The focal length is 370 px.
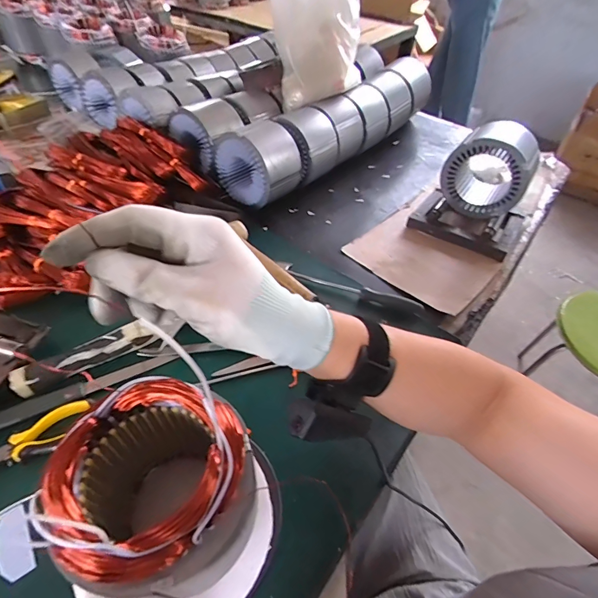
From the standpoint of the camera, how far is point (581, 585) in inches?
8.65

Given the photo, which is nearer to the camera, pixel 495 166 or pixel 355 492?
pixel 355 492

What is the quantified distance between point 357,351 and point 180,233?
144 mm

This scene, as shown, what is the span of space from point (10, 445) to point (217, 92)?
3.041 feet

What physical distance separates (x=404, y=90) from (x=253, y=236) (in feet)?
2.321

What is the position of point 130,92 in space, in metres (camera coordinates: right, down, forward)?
(-0.397, -0.488, 0.869)

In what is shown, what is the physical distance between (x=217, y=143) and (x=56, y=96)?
632 mm

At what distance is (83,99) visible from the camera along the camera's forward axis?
0.983 meters

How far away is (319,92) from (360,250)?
476 mm

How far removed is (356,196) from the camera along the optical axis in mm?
900

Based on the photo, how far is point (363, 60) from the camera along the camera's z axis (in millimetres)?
1246

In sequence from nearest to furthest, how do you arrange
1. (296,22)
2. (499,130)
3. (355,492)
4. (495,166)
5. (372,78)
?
1. (355,492)
2. (499,130)
3. (296,22)
4. (495,166)
5. (372,78)

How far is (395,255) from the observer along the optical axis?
28.24 inches

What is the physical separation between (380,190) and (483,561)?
112.1cm

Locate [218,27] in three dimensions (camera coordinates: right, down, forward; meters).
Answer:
(-0.405, -1.373, 1.862)

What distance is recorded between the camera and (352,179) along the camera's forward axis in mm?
972

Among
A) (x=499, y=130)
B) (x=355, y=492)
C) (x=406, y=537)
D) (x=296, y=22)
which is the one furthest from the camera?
(x=296, y=22)

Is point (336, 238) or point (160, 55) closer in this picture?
point (336, 238)

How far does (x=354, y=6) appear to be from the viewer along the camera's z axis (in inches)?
35.29

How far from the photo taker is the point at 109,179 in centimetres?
70.3

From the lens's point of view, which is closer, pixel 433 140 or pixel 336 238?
pixel 336 238

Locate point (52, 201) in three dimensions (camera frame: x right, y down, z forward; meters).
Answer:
(-0.435, -0.172, 0.650)

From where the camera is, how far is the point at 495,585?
0.266 m
